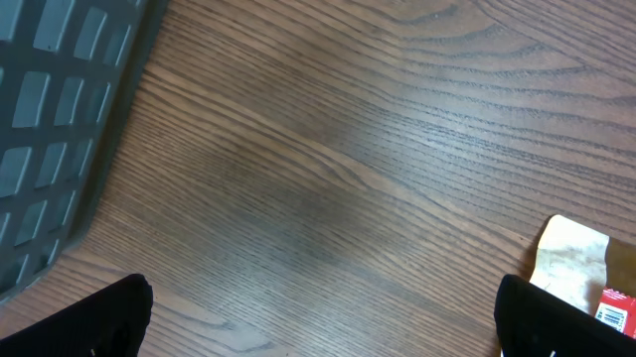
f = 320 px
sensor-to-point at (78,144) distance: 18.9 cm.
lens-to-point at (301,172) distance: 23.7 cm.
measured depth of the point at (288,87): 22.9 cm.
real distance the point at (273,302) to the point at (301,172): 10.7 cm.
